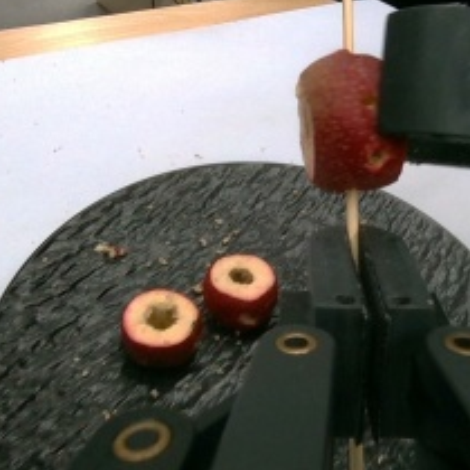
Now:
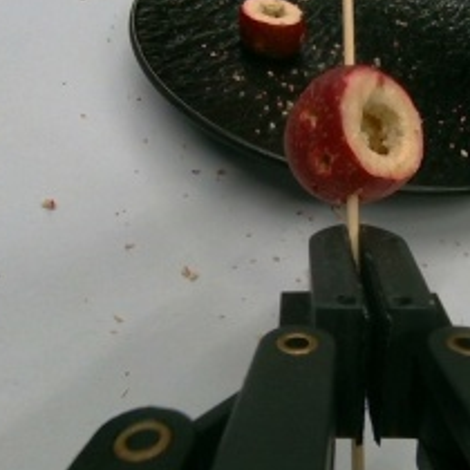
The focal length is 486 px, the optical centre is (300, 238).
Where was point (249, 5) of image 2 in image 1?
[132, 313]
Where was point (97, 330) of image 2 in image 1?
out of view
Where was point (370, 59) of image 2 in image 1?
hidden
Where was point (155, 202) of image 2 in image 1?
out of view
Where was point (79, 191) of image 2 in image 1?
out of view
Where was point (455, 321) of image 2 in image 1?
out of view
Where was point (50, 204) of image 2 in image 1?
out of view
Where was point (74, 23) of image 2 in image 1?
out of view
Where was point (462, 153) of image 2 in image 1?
out of view
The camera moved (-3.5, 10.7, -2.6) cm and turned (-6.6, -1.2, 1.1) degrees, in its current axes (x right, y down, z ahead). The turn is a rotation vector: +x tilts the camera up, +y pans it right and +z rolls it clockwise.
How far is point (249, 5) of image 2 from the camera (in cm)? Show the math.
In image 1: (132, 313)
Lens distortion: small
Corrected for the turn = (132, 313) rotated by (6.6, 1.2, -1.1) degrees = (146, 259)
Shift in y = 259 - 5 = 254 px
Pixels from centre = 259 - 238 = 21 px
Depth = (focal length * move down - pixels from centre * move ahead) / shift = (486 * 10.7 - 21 * (-2.6)) / 254 = (5200.2 - (-54.6)) / 254 = 5254.8 / 254 = 20.7 cm
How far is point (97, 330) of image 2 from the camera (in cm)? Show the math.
In image 1: out of view, so can't triangulate
Depth ≈ 13.4 cm
